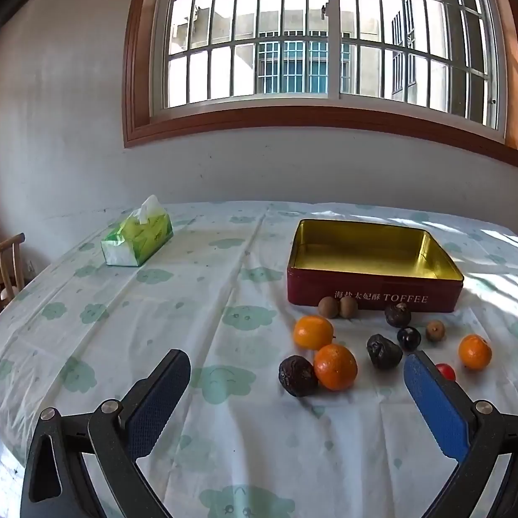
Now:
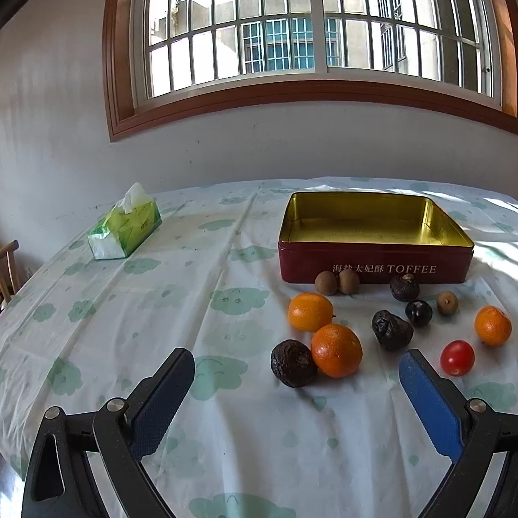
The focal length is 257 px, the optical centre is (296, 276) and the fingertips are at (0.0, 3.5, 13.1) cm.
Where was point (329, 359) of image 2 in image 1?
[329, 373]
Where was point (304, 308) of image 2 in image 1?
[309, 328]
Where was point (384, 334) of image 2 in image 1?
[377, 356]
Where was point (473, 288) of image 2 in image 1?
[461, 318]
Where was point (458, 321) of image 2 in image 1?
[444, 347]
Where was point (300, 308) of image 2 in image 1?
[305, 328]
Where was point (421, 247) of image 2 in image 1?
[416, 279]
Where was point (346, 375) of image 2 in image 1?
[342, 389]
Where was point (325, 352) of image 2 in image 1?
[326, 367]
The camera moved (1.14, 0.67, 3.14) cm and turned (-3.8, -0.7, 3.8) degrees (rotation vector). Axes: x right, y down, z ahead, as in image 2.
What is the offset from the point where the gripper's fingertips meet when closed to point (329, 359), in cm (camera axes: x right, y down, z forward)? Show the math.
In image 1: (329, 373)
Lens distortion: small
Corrected for the turn = (329, 373) rotated by (3.8, 0.7, -3.8) degrees = (337, 352)
Disparity in x = 337 - 329 = 8 px, too small to triangulate
Estimated depth ≈ 17.3 cm
Right of the camera ≈ 2.3 cm
Down from the camera ≈ 5.8 cm
From the fingertips = (right, down, depth) - fingertips = (2.3, 5.8, 17.3) - (0.0, 3.5, 13.1) = (2.3, 2.3, 4.2) cm
Is that point where the fingertips would close? no
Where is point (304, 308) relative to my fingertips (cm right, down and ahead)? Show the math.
In image 1: (309, 328)
Lens distortion: small
Corrected for the turn = (309, 328) rotated by (3.8, 0.7, -3.8) degrees = (315, 309)
Disparity in x = 315 - 304 = 11 px
Pixels from centre = 315 - 296 = 19 px
Depth = (focal length * move right - pixels from centre * move ahead) / disparity = (257 * 1.14 - 19 * 3.14) / 11 = (292.98 - 59.66) / 11 = 233.32 / 11 = 21.2 cm
Right of the camera = (x - centre x) * depth / focal length = (304 - 296) * 21.2 / 257 = 0.7 cm
Down from the camera = (y - centre y) * depth / focal length = (308 - 276) * 21.2 / 257 = 2.6 cm
From the fingertips = (right, down, depth) - fingertips = (0.7, 2.6, 21.2) - (0.0, 3.5, 13.1) = (0.7, -0.9, 8.1) cm
Is that point where the fingertips would close? no
